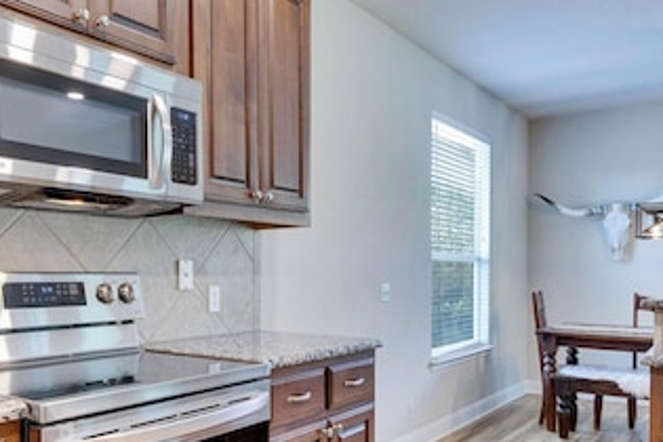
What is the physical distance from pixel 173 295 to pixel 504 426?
341 centimetres

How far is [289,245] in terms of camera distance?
319cm

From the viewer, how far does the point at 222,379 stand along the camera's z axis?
1.76m

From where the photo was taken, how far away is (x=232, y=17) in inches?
93.2

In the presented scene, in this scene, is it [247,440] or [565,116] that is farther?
[565,116]

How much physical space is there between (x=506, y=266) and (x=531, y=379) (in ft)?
3.97

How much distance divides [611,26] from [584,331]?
2021 millimetres

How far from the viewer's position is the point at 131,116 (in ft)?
6.20

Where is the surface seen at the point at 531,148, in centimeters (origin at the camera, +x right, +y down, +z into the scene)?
(187, -66, 666)

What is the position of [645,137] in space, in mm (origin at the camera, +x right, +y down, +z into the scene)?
(2654, -678, 6112)

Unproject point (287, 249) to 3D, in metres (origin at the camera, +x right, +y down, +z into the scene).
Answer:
(-0.22, 0.14, 3.17)

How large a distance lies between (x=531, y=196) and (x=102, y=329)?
17.3 feet

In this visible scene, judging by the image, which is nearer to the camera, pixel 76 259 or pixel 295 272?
pixel 76 259

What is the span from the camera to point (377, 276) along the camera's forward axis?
3966mm

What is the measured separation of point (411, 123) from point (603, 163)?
8.66ft

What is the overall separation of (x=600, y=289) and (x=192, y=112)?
5.09 m

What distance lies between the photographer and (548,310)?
6410mm

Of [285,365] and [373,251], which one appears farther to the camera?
[373,251]

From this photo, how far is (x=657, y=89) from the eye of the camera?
5.72 meters

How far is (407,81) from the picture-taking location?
14.5 feet

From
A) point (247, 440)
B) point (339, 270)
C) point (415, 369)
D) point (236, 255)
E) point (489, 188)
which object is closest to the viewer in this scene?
point (247, 440)

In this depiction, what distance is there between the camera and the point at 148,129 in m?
1.93

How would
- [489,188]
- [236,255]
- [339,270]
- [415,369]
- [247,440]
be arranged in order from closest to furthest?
[247,440] → [236,255] → [339,270] → [415,369] → [489,188]
